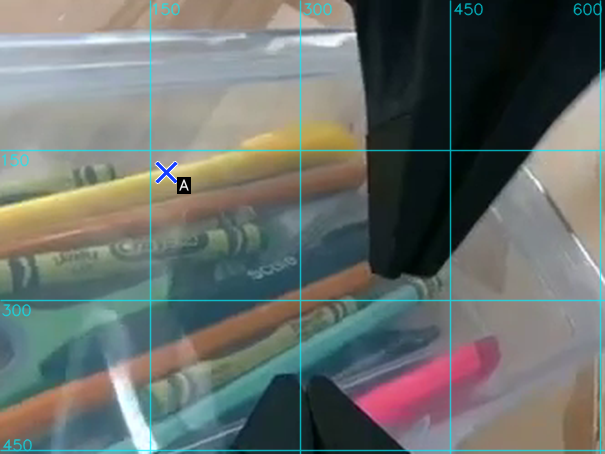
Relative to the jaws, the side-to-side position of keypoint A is 44 millimeters to the left.
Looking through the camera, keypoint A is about 214 millimeters away.
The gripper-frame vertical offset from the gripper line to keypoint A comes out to 29 millimeters up.
